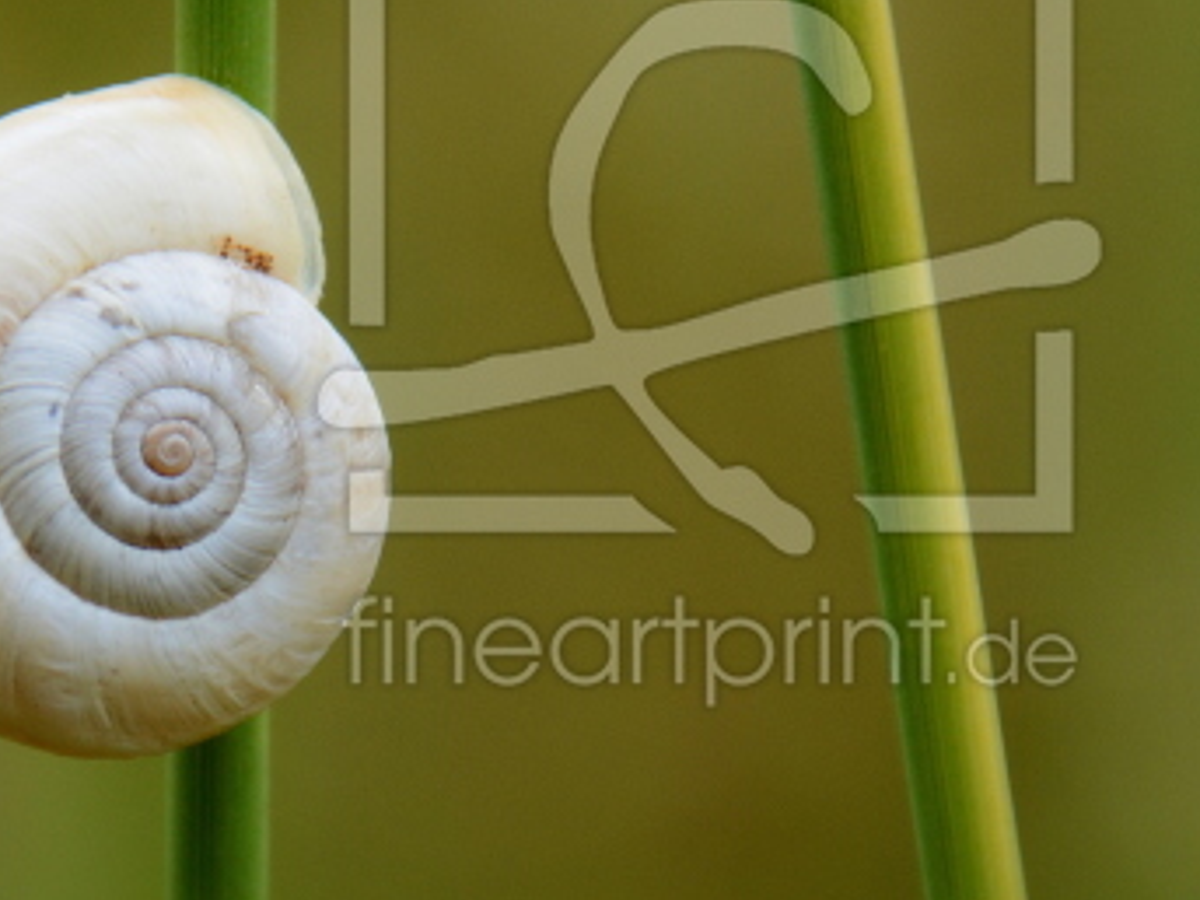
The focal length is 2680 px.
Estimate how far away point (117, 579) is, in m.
0.061
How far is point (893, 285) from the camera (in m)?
0.049
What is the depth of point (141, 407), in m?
0.063
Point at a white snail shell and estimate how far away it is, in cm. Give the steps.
Position in the image: (92, 421)
Opposite edges: (85, 99), (106, 751)
Size in the image = √((106 - 85)² + (751 - 99)²) = 652 px
Actual size ≈ 1.5 cm
Distance from the camera = focal length · actual size / size in the image = 2680 · 1.5 / 652 = 6.2 cm
